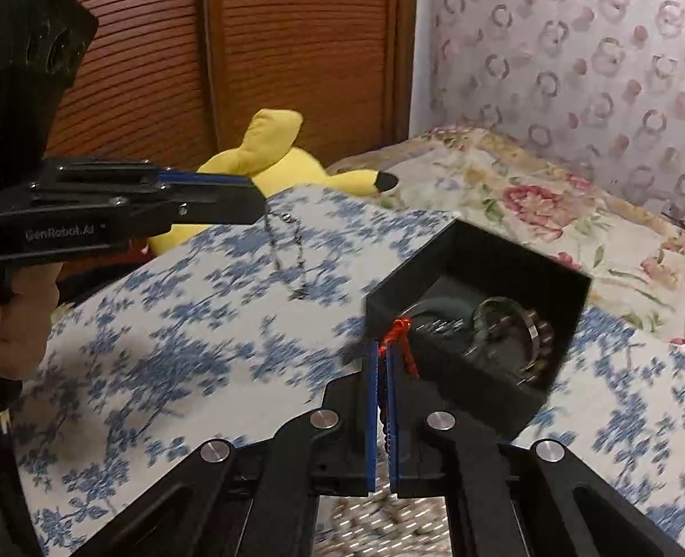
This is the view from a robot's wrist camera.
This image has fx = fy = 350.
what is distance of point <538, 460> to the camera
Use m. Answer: 0.059 metres
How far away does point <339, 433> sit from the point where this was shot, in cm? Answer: 7.9 centimetres
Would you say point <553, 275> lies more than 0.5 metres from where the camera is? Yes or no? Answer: no
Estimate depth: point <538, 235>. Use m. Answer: 0.828 metres
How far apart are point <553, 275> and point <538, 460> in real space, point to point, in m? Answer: 0.224 metres
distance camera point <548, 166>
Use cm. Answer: 114.0 centimetres
